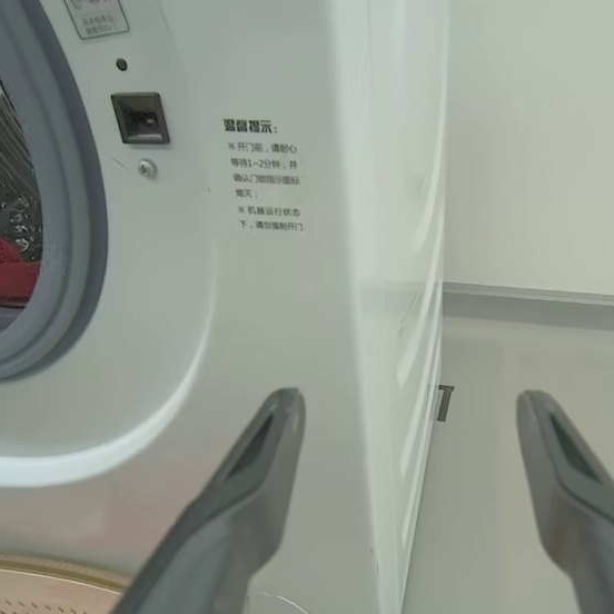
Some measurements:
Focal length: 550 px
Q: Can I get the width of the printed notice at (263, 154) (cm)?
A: about 3 cm
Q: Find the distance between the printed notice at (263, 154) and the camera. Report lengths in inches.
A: about 8 in
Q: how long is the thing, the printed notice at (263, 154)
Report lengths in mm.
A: about 44 mm
